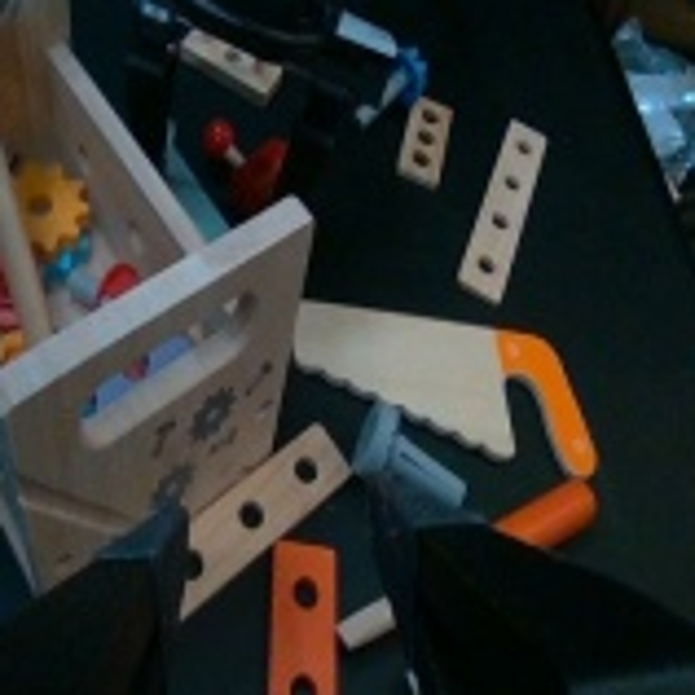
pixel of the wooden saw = <459, 389>
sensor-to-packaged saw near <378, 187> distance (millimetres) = no packaged saw in view
